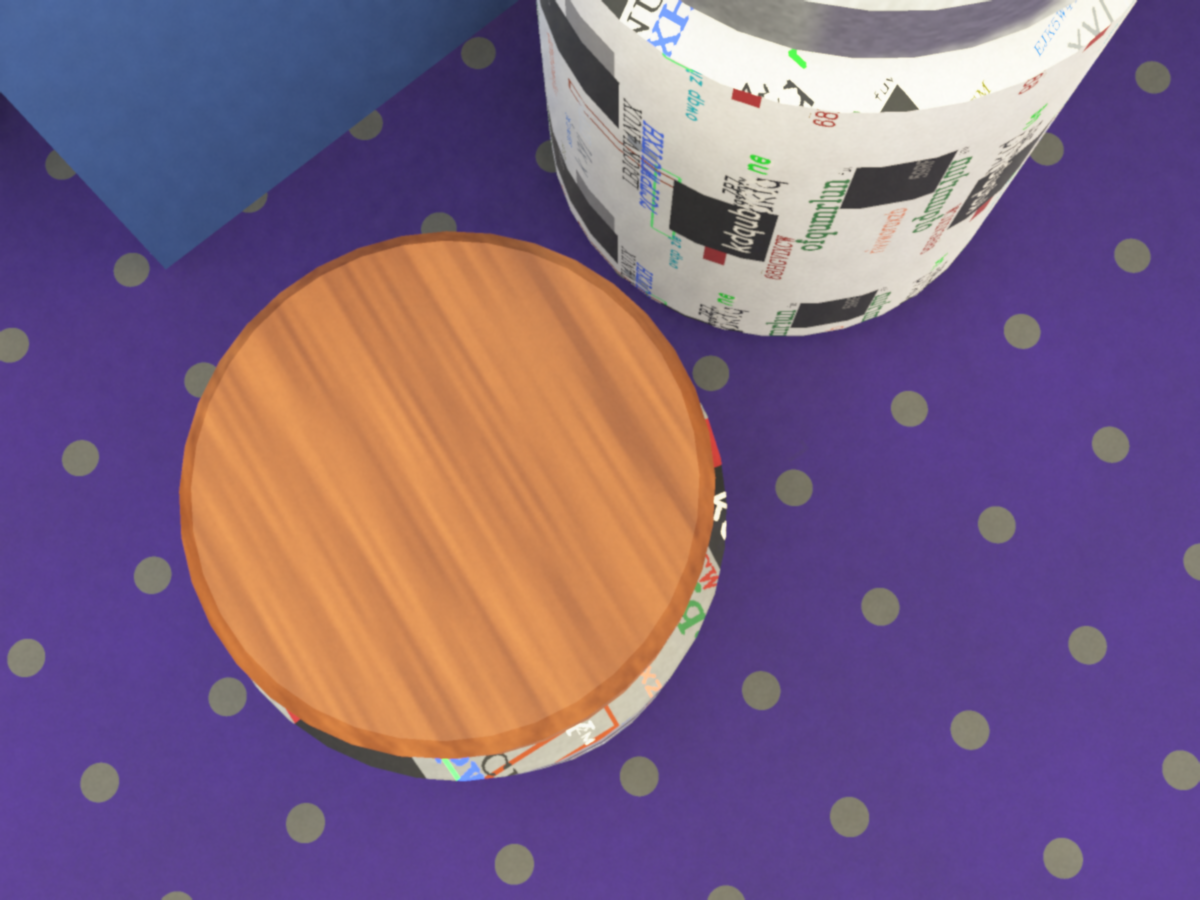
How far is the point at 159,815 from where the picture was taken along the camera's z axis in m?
0.253

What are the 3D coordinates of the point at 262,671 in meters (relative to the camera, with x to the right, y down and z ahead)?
(-0.039, 0.025, 0.161)

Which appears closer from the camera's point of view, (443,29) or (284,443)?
(284,443)

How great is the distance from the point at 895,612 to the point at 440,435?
0.402 ft

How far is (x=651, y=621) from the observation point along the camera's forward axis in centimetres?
16.1

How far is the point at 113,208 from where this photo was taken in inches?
9.64

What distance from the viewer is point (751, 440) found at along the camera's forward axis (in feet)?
0.873

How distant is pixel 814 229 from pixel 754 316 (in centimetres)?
4.5

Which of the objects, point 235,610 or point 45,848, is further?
point 45,848

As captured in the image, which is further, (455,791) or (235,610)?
(455,791)

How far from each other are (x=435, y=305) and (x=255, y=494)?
0.102 ft

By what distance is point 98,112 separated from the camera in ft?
0.722

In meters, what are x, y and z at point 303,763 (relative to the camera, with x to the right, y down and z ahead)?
(-0.054, 0.057, 0.254)

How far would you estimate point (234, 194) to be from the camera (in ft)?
0.885

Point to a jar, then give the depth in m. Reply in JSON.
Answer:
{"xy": [454, 506], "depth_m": 0.164}

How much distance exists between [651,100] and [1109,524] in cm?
13.0

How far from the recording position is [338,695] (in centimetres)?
16.0

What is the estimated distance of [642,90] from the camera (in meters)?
0.188
